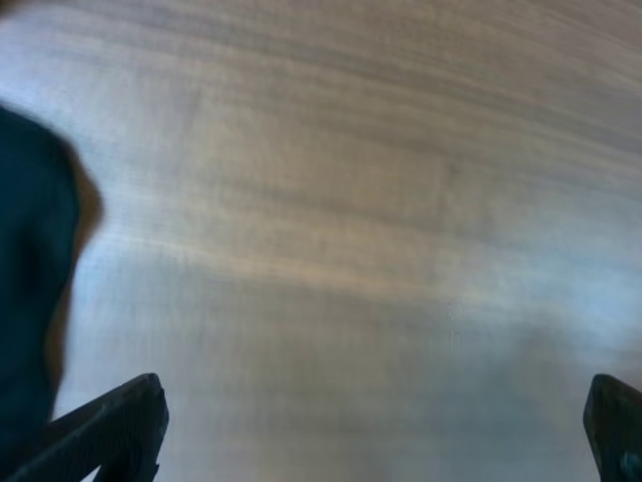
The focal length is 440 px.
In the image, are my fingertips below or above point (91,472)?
above
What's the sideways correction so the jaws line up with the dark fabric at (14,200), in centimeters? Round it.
left 16 centimeters
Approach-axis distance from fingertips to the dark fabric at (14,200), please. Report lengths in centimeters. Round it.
11 centimeters
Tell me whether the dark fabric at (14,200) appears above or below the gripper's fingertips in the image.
above
